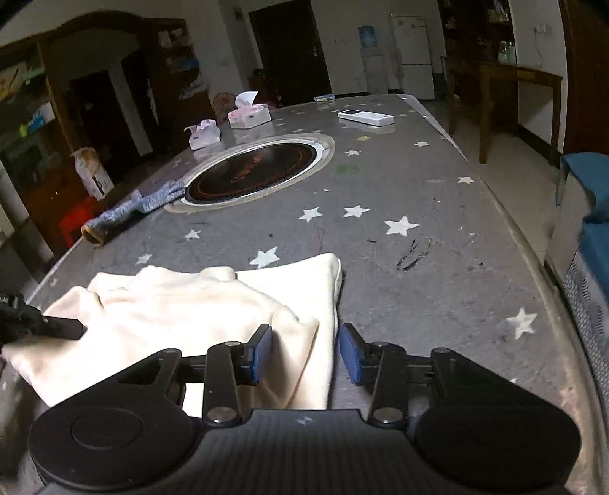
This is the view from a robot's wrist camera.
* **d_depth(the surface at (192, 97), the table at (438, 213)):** 3.06 meters.
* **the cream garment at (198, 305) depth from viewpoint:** 0.19 meters.
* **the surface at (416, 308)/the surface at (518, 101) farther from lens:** The surface at (518, 101).
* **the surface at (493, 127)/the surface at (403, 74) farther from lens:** The surface at (403, 74).
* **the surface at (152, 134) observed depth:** 3.86 meters.
